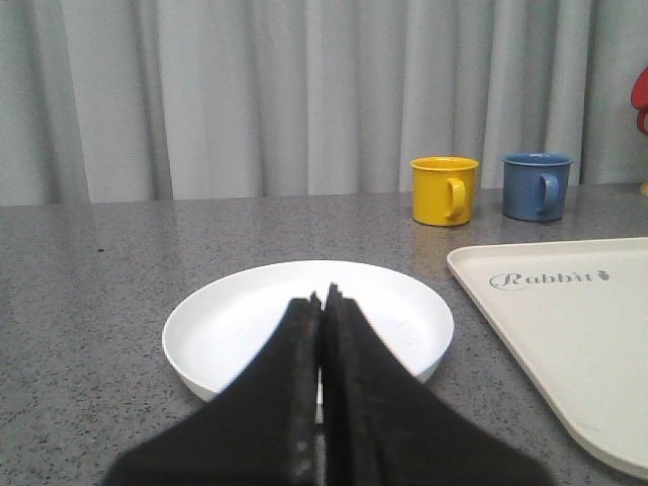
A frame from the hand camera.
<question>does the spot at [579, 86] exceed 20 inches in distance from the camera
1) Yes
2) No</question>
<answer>1</answer>
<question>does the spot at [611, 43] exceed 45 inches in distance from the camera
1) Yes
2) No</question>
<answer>2</answer>
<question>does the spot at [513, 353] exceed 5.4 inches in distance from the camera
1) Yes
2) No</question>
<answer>1</answer>
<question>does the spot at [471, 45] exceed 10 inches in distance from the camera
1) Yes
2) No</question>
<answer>1</answer>
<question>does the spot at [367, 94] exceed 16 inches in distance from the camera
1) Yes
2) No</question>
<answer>1</answer>
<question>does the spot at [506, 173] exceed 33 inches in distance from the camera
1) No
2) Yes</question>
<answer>1</answer>
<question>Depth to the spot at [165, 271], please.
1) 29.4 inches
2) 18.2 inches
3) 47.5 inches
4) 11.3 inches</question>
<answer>2</answer>
